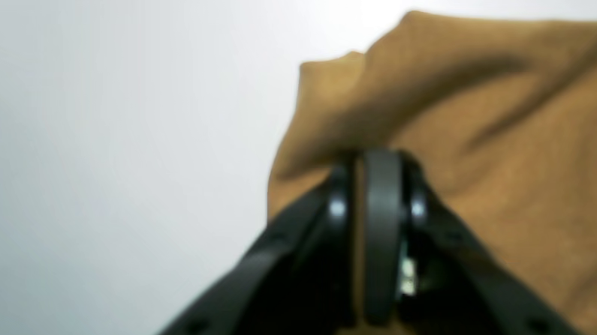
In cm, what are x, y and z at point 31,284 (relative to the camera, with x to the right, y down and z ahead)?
(-8.9, 4.0, 15.3)

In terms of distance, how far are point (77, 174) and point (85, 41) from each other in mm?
41

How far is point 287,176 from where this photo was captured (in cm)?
12.9

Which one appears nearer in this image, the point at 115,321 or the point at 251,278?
the point at 251,278

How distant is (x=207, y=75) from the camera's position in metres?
0.13

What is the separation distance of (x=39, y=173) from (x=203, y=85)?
63 mm

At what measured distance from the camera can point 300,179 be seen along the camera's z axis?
0.13m

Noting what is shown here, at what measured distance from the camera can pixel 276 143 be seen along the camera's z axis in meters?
0.13

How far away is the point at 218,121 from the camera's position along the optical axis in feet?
0.43

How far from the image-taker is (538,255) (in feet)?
0.39

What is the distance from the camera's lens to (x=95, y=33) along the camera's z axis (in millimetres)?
138

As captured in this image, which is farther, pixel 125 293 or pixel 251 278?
pixel 125 293

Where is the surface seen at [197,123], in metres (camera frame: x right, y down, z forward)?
(-0.029, -0.013, 0.132)

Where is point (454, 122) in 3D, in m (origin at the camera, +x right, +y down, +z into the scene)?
(0.049, -0.014, 0.123)

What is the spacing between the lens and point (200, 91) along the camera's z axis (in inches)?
5.17

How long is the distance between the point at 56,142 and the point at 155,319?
65mm

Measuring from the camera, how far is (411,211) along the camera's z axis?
0.10m

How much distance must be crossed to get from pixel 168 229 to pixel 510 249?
110mm

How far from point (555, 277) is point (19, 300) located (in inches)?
7.15

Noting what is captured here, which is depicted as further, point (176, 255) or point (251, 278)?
point (176, 255)

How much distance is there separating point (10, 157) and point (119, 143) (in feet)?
0.13
